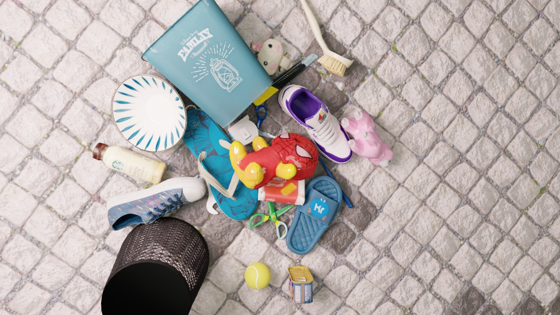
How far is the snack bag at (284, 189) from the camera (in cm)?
97.9
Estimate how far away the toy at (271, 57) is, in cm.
95.8
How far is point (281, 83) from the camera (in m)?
0.966
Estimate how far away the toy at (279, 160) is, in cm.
93.3
